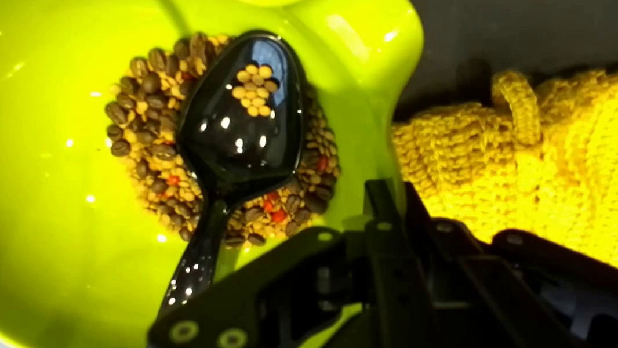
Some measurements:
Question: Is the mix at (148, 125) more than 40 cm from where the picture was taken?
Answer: Nope.

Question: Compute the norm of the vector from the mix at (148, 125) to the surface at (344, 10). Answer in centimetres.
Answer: Roughly 11.9 cm in a straight line.

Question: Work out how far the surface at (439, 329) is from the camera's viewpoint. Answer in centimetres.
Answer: The surface at (439, 329) sits about 8.1 cm away.

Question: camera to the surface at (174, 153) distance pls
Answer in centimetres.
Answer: About 21.5 cm from the camera.

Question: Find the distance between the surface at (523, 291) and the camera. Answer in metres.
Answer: Approximately 0.092 m.

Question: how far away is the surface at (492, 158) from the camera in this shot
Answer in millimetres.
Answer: I'd estimate 241 mm.

